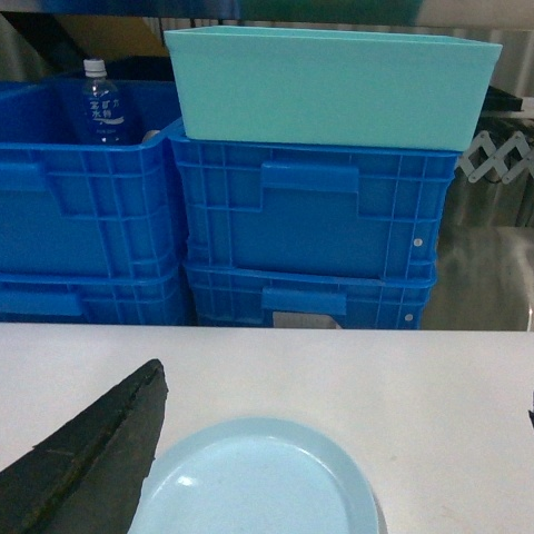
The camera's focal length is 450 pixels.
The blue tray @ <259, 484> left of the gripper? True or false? True
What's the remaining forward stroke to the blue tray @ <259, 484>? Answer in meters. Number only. 0.144
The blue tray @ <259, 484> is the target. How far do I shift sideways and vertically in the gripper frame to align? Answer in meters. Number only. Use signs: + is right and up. -0.051, -0.247
